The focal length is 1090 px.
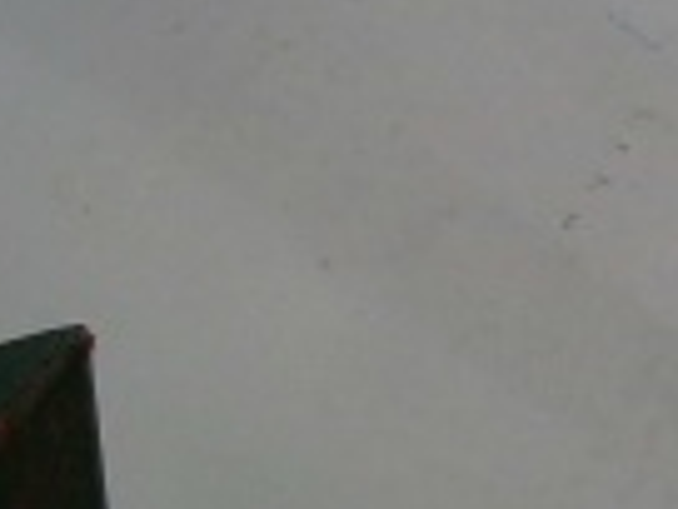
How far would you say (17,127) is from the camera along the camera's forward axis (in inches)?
10.57

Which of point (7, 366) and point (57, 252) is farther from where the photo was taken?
point (57, 252)

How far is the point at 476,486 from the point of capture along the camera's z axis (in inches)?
9.28

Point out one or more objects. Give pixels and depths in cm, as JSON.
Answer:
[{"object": "mat", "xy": [461, 217], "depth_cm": 24.5}]

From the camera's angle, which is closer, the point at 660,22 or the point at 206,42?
the point at 660,22

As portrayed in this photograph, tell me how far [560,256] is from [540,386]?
2.9 centimetres

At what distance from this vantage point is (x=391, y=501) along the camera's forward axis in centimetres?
23.9

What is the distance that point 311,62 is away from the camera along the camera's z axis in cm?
25.6

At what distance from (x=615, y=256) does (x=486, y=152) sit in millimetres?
38

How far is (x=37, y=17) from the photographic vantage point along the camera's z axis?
0.271 metres

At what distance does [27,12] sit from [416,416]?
134mm

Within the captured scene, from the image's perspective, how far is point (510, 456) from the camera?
0.771 ft

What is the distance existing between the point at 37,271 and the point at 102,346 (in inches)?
0.93

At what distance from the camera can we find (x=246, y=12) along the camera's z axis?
26.1cm

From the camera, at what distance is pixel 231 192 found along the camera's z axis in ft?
0.839

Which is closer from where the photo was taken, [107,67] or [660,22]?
[660,22]

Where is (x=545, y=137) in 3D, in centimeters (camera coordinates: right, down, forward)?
(4.7, -2.6, 24.3)

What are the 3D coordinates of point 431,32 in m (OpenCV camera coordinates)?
(0.022, -0.051, 0.252)
